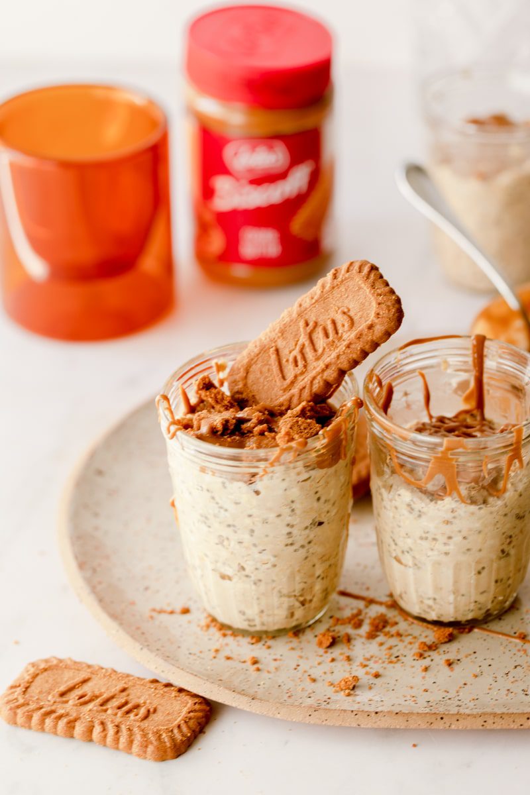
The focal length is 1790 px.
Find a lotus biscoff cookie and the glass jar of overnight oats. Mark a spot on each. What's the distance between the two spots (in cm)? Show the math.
Lotus biscoff cookie: at (318, 339), depth ~ 54.3 cm
Glass jar of overnight oats: at (261, 510), depth ~ 53.7 cm
Difference across the image ~ 5.4 cm
Depth difference = 54.3 - 53.7 = 0.6 cm
Distance = sqrt(difference across the image**2 + depth difference**2) = sqrt(5.4**2 + 0.6**2) = 5.4 cm
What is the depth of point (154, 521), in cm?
61.9
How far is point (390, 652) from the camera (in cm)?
55.9
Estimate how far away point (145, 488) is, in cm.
63.4
